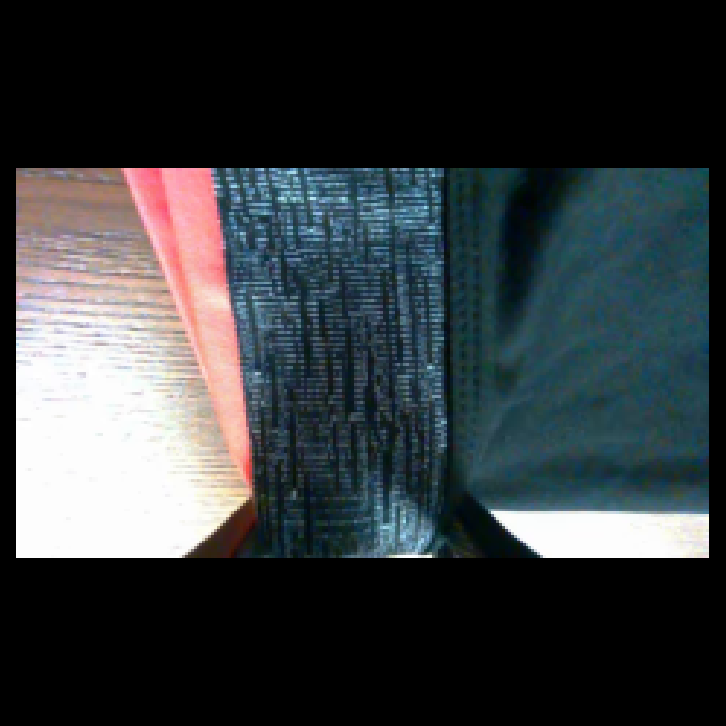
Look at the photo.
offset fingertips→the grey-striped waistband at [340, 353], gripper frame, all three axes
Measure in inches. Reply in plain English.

0.1 inches left, 1.8 inches up and 0.4 inches back to reach the grey-striped waistband at [340, 353].

